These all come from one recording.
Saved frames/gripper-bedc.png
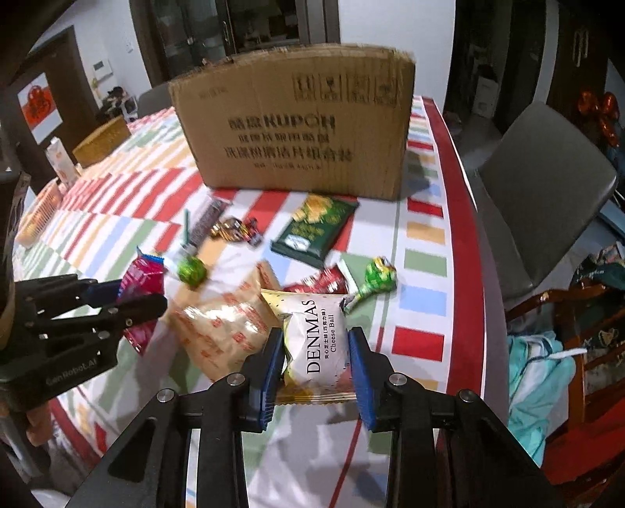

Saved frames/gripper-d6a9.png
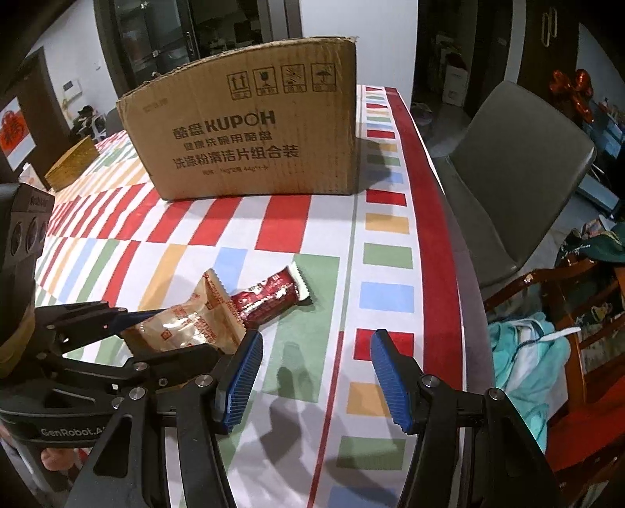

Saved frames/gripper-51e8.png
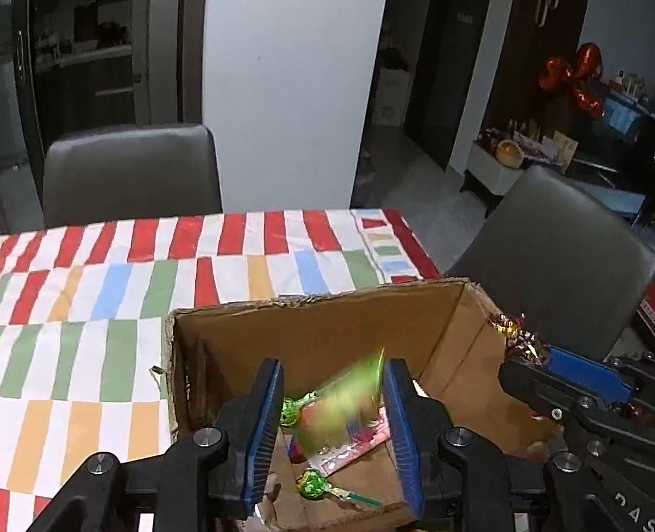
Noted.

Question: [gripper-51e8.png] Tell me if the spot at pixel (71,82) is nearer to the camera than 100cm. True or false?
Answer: false

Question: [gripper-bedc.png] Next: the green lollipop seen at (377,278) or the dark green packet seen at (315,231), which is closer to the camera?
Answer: the green lollipop

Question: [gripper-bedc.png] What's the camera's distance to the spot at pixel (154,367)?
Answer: about 16.0cm

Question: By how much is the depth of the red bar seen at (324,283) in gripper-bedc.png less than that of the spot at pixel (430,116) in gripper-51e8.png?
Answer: 276.8cm

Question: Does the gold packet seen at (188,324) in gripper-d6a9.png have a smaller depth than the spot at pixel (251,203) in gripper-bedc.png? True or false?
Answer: true

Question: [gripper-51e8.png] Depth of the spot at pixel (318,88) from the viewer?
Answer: about 118.5cm

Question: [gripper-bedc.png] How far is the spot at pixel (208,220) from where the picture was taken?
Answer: about 23.4cm

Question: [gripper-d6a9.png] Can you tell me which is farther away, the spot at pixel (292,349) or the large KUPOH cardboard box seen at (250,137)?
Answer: the large KUPOH cardboard box seen at (250,137)

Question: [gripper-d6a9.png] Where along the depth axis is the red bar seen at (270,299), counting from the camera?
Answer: about 15.7cm

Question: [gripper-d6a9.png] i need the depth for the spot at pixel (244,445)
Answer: about 11.9cm

